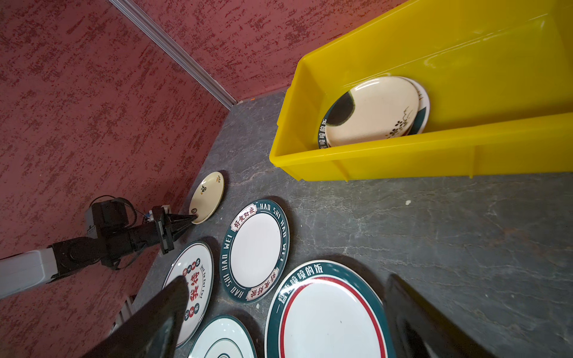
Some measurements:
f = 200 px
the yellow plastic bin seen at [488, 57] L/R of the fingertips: right
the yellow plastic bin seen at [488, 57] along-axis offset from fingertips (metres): 0.266
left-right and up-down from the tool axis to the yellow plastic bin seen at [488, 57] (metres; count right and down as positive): [0.292, -0.101]
